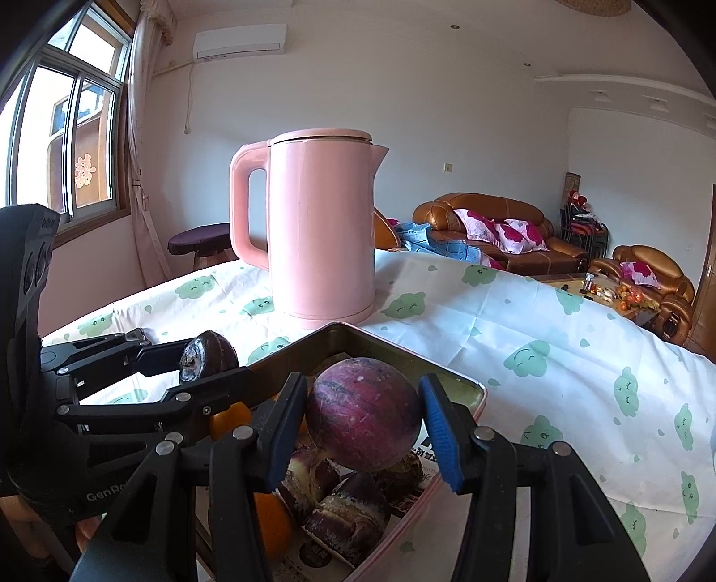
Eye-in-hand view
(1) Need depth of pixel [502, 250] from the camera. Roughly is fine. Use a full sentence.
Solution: The depth of pixel [502, 250] is 215 cm.
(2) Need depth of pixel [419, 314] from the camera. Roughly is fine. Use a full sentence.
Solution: The depth of pixel [419, 314] is 36 cm.
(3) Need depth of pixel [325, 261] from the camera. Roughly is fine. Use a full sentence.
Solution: The depth of pixel [325, 261] is 30 cm.
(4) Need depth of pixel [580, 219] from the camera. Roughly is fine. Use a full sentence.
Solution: The depth of pixel [580, 219] is 274 cm.
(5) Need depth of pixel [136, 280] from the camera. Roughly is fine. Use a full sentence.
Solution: The depth of pixel [136, 280] is 162 cm.
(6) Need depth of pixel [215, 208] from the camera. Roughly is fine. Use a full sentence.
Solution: The depth of pixel [215, 208] is 199 cm.
